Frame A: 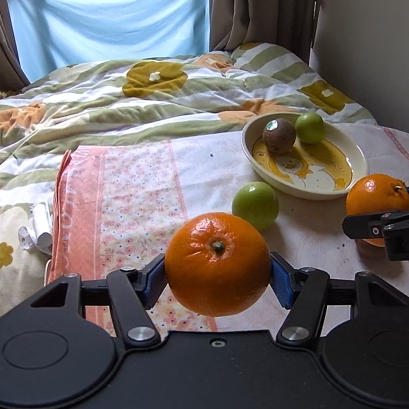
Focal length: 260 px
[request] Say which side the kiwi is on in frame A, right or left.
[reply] right
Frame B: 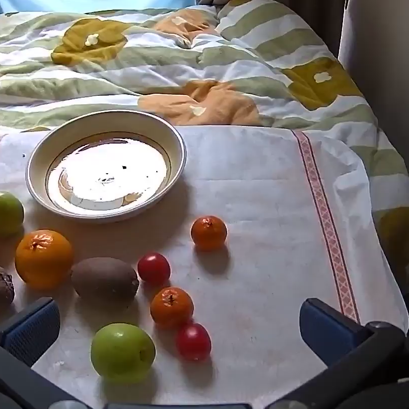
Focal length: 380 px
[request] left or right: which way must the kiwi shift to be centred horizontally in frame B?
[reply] right
